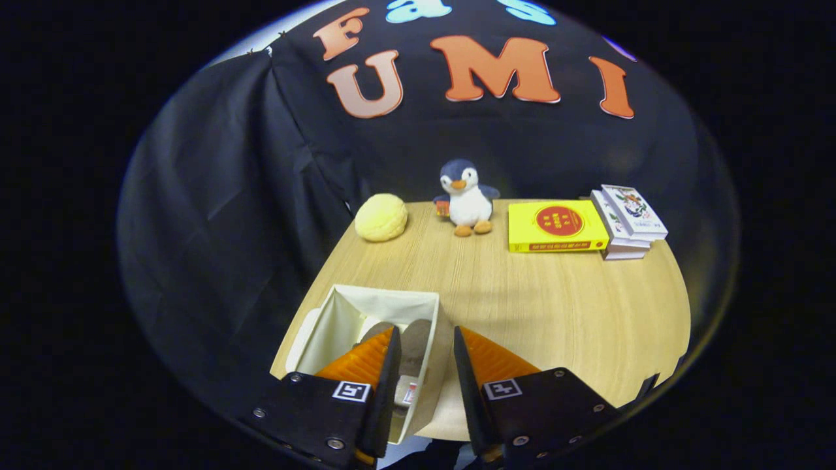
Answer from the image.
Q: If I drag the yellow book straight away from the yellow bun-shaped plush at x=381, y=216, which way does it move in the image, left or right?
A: right
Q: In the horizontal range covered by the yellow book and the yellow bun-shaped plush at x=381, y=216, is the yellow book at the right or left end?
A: right
